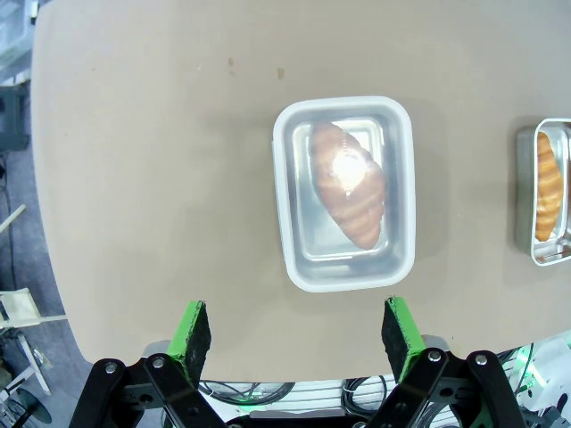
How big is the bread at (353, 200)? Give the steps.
Physical size ≈ 13.8 cm
Edges: (336, 126), (365, 249)
Size in the image = √((365 - 336)² + (249 - 126)²) = 126 px
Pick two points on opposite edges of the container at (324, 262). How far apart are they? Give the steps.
Physical size ≈ 14.0 cm
Edges: (277, 198), (414, 189)
Size in the image = √((414 - 277)² + (198 - 189)²) = 137 px
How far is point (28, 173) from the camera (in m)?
1.248
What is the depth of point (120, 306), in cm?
41.8
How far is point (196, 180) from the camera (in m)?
0.370
